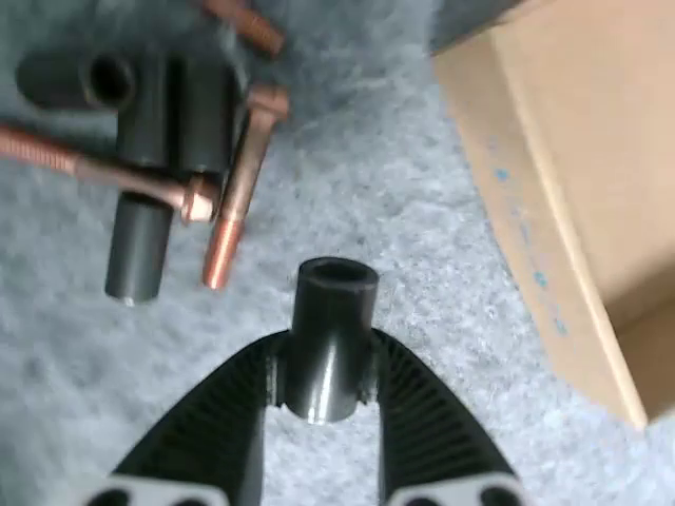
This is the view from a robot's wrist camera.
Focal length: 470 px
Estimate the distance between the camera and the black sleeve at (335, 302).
The black sleeve at (335, 302) sits about 104 mm away.
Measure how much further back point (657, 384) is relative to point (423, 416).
94 mm, approximately.
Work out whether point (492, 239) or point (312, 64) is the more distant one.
Point (492, 239) is farther.
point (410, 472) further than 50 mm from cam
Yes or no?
Yes.
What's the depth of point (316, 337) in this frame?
106 mm.
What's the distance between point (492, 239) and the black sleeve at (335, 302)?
Just about 116 mm.
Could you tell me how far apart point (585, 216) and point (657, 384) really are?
Straight line: 73 mm.
